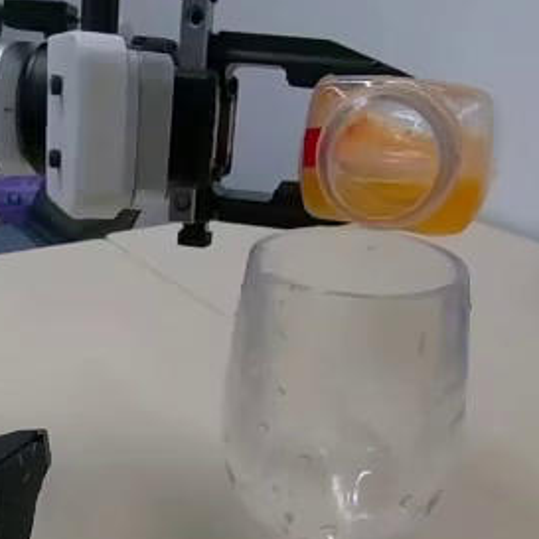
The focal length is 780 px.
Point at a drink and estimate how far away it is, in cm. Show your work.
Pixel: (397, 160)
Edge pixels: (303, 140), (492, 166)
Apparent span = √((492 − 303)² + (166 − 140)²) = 191 px
True span ≈ 5.6 cm
Distance = focal length × true span / apparent span = 780 × 5.6 / 191 = 22.9 cm
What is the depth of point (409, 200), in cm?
22.3
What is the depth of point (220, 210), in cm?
28.4
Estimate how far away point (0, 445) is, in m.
0.093
